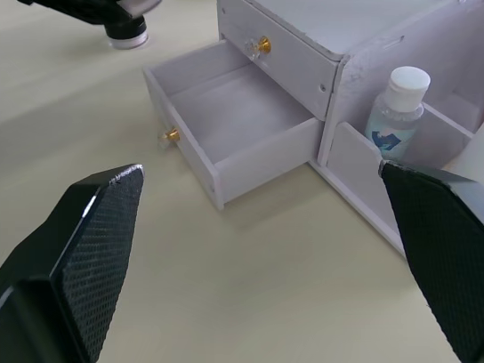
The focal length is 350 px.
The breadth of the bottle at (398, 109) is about 1.2 inches.
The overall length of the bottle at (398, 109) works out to 2.2 inches.
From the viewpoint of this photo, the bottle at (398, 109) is 8.6 inches away.
